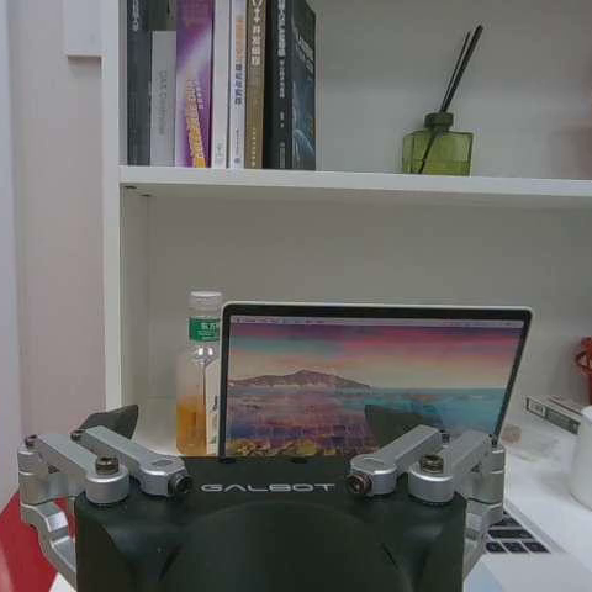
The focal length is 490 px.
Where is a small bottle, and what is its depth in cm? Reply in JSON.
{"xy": [435, 151], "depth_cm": 71.8}
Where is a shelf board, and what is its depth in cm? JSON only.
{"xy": [158, 181], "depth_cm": 52.2}
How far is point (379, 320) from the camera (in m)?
0.451
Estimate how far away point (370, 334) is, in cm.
45.6
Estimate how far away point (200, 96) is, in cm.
57.0
